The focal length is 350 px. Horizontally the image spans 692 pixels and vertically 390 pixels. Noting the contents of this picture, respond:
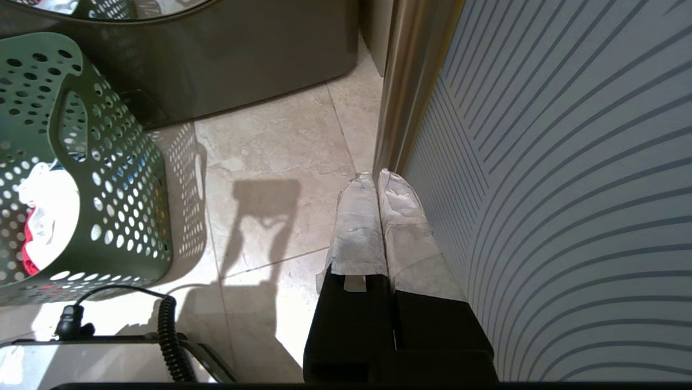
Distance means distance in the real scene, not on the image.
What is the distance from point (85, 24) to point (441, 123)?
0.56m

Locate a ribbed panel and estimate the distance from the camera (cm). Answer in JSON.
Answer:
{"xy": [567, 163], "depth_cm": 19.7}

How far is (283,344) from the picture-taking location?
0.64 metres

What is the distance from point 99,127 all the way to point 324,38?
43.2cm

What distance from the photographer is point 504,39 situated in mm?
226

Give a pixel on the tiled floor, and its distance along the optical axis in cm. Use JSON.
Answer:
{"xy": [270, 141], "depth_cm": 79.1}

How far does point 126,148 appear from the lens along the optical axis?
1.945 feet

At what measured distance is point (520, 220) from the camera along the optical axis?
258 millimetres

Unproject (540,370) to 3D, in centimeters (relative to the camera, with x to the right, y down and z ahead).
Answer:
(15.8, 14.4, 27.9)

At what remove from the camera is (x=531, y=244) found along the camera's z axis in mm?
251

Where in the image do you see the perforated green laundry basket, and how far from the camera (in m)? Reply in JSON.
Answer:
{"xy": [108, 163], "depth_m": 0.527}

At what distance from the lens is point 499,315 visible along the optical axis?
1.094 ft

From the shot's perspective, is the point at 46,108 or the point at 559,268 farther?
the point at 46,108

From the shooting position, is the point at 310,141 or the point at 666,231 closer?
the point at 666,231

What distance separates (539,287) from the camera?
0.833ft

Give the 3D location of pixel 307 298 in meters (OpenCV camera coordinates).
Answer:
(-0.076, 0.202, 0.673)

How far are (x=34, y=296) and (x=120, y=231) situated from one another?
0.450 feet

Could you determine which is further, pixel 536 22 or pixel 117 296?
pixel 117 296

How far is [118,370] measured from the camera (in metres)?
0.43

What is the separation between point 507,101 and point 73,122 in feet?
2.57
